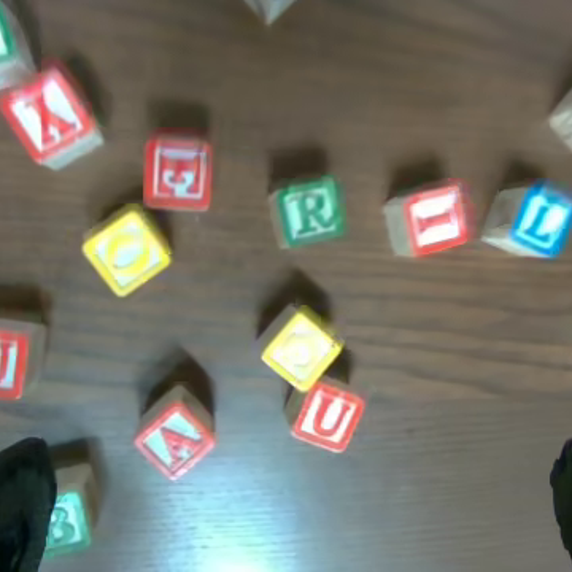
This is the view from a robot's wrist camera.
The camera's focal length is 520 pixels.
Question: What's the along-axis gap between the gripper tips and the green-edged cube at column 307, row 200, in centimeters? A rough figure will do.
Answer: I'd say 17 cm.

Question: how far till the fingertips are even with the yellow block at column 304, row 348
Report lengths in centimeters. A rough figure will do.
Answer: 15 cm more.

